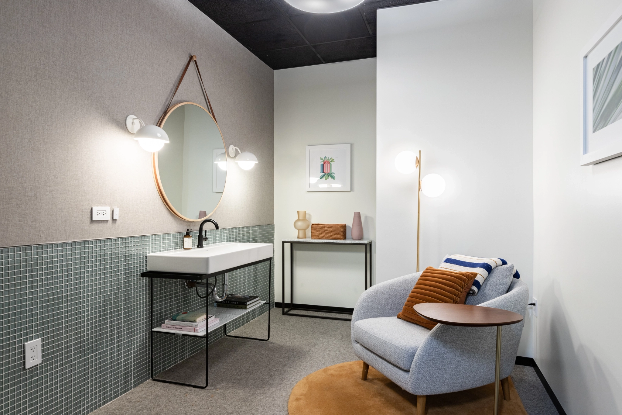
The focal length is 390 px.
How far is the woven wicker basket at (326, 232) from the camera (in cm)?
393.8
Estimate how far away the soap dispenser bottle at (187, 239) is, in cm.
267.6
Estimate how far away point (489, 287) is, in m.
2.287
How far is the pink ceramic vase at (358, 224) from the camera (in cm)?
388.5
